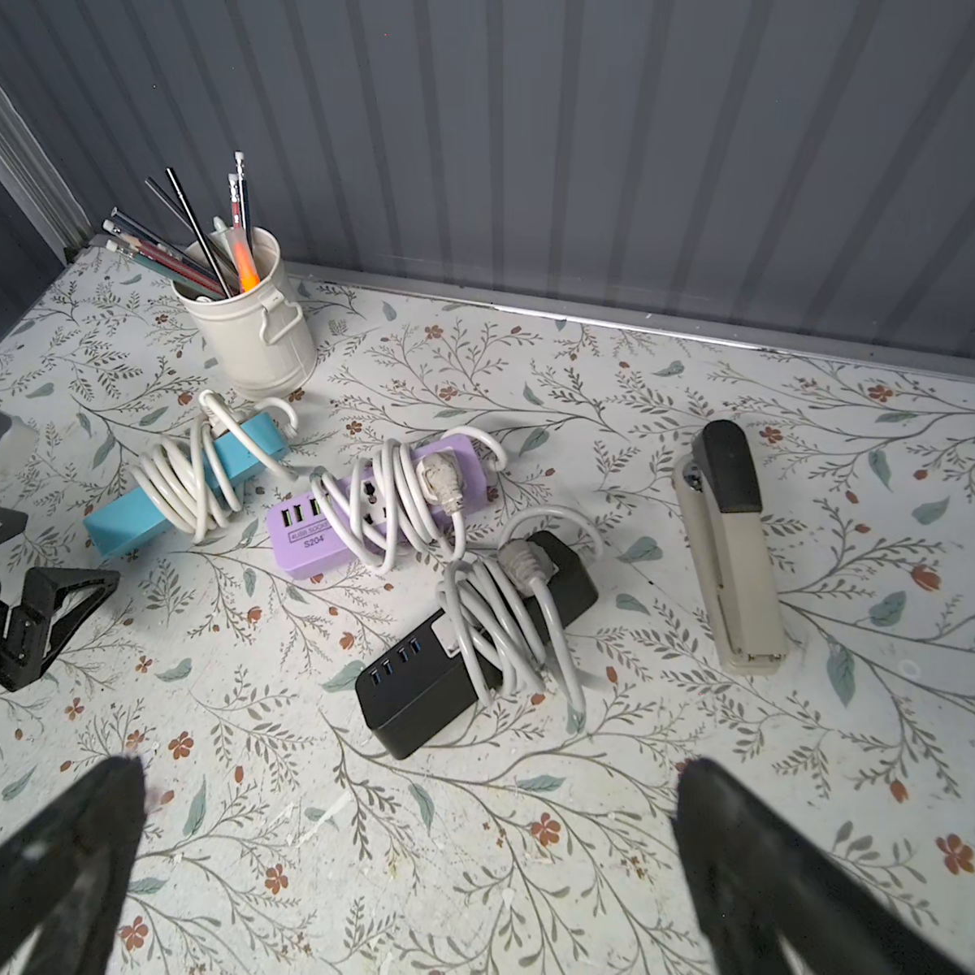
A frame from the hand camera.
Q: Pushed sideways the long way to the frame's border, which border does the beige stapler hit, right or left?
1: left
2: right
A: 1
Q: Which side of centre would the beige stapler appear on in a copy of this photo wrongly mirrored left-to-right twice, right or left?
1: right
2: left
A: 1
